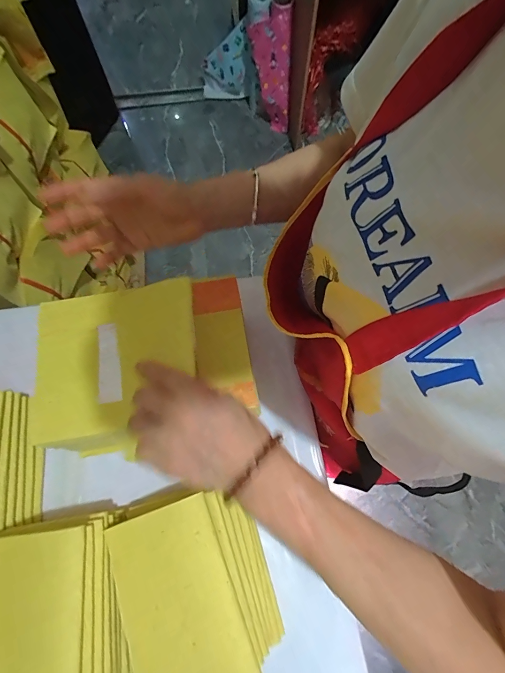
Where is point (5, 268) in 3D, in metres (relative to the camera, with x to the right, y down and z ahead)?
(-0.440, -0.122, 0.588)

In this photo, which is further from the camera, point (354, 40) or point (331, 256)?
point (354, 40)

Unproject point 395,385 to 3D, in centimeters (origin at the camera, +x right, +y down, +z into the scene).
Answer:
(7.9, 2.7, 18.2)

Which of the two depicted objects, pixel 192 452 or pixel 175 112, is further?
pixel 175 112

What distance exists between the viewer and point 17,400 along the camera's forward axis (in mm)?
402

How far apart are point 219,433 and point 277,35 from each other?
1.954 meters

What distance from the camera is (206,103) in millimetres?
1923

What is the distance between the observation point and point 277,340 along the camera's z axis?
49.4cm

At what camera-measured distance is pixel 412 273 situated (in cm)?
17.7

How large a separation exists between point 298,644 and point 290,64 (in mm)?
2096

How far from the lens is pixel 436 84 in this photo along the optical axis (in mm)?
179

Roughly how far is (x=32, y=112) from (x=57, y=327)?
2.190 feet

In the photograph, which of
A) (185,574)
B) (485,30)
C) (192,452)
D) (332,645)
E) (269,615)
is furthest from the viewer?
(332,645)

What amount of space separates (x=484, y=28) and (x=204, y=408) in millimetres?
258

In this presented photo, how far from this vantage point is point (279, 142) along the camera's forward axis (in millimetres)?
1943

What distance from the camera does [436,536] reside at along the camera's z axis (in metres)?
1.193

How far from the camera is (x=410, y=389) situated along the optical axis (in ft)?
0.574

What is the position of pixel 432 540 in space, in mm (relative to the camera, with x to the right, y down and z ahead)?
(651, 738, 1191)

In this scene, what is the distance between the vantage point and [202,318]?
0.359 metres

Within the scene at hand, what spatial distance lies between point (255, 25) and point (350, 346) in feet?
6.499

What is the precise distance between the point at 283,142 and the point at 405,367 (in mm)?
2125

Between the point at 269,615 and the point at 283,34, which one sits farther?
the point at 283,34

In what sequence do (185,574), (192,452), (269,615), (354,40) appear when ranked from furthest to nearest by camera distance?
(354,40)
(269,615)
(185,574)
(192,452)
